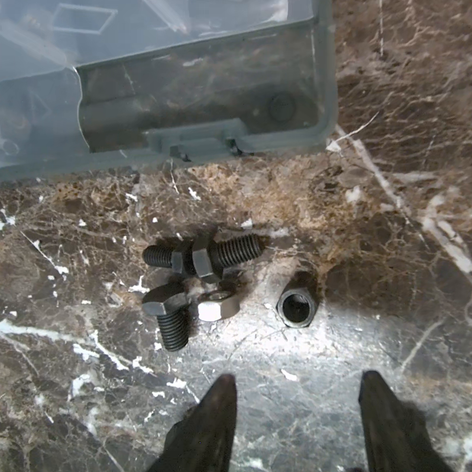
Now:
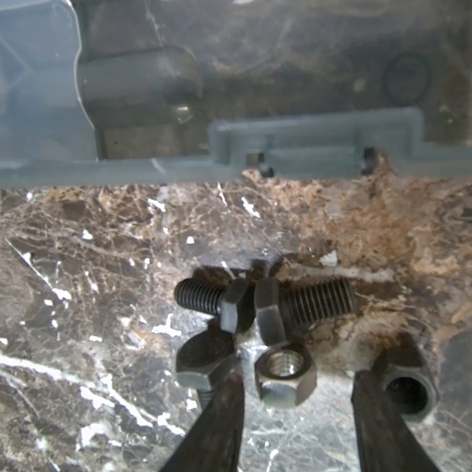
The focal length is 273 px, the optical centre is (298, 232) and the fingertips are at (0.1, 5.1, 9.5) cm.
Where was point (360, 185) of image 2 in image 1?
[262, 173]
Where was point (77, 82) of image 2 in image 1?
[78, 118]
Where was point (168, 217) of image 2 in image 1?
[139, 205]
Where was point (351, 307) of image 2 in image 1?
[256, 251]
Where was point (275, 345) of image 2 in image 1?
[213, 286]
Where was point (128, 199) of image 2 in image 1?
[112, 194]
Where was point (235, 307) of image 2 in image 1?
[180, 255]
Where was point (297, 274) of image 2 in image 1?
[227, 237]
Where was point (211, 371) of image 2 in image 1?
[166, 301]
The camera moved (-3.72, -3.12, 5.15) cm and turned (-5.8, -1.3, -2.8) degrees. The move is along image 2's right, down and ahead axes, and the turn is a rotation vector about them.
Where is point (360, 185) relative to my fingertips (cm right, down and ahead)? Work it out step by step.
Same point in image 1: (262, 173)
Lens distortion: small
With the camera's turn undone = (262, 173) rotated by (5.8, 1.3, 2.8) degrees = (271, 142)
Disparity in x = 271 - 360 = -89 px
Pixels from centre = 271 - 298 = -27 px
Depth = (focal length · move right - pixels from centre · move ahead) / disparity = (273 · (-3.72) - (-27) · 5.15) / (-89) = (-1015.56 - (-139.05)) / (-89) = -876.51 / (-89) = 9.8 cm
Right of the camera = (x - centre x) · depth / focal length = (360 - 298) · 9.8 / 273 = 2.2 cm
Down from the camera = (y - centre y) · depth / focal length = (185 - 232) · 9.8 / 273 = -1.7 cm
From the fingertips = (right, down, depth) - fingertips = (2.2, -1.7, 9.8) - (0.1, 5.1, 9.5) = (2.1, -6.8, 0.3) cm
Between the fingers? no
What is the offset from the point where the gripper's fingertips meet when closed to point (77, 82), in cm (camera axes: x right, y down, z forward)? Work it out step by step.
Same point in image 1: (78, 118)
Lens distortion: small
With the camera's turn undone = (78, 118) rotated by (5.8, 1.3, 2.8) degrees = (84, 75)
Disparity in x = 84 - 77 = 7 px, too small to triangulate
Depth ≈ 10.7 cm
Right of the camera ≈ -8.7 cm
Down from the camera ≈ -5.5 cm
From the fingertips = (right, down, depth) - fingertips = (-8.7, -5.5, 10.7) - (0.1, 5.1, 9.5) = (-8.8, -10.6, 1.2) cm
Between the fingers? no
